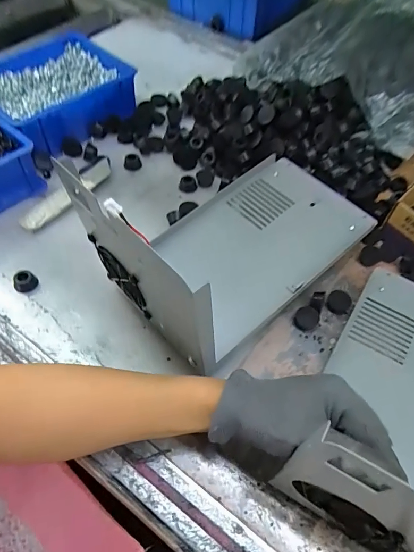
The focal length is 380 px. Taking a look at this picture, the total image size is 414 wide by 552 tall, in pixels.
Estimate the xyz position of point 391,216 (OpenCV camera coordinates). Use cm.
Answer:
(21.7, -6.6, 44.9)

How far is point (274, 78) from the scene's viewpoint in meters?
0.61

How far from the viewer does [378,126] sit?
0.54 meters

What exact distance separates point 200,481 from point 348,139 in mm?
468

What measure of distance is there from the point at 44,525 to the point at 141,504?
17.1 centimetres

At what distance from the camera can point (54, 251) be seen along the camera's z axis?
17.96 inches

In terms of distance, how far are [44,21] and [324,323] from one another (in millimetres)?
880

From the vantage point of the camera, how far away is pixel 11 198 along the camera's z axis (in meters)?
0.50

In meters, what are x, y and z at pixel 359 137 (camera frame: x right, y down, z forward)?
(0.214, -0.189, 0.551)

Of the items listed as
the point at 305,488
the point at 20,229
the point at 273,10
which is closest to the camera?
the point at 305,488

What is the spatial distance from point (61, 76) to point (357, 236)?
493mm

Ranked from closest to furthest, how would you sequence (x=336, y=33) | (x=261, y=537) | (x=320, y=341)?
(x=261, y=537)
(x=320, y=341)
(x=336, y=33)

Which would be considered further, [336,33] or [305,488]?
[336,33]

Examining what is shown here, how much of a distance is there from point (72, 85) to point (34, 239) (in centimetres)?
27.7

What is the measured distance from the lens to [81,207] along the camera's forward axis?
310mm

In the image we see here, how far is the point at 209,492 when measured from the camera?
30.4 cm

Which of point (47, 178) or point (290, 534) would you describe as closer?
point (290, 534)

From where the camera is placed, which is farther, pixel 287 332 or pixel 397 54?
pixel 397 54

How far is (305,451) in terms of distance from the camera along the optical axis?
237mm

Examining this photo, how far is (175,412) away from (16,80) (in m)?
0.53

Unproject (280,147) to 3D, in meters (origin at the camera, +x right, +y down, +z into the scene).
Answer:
(0.098, -0.164, 0.517)

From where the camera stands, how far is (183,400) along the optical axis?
0.890 ft

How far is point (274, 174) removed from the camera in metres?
0.49
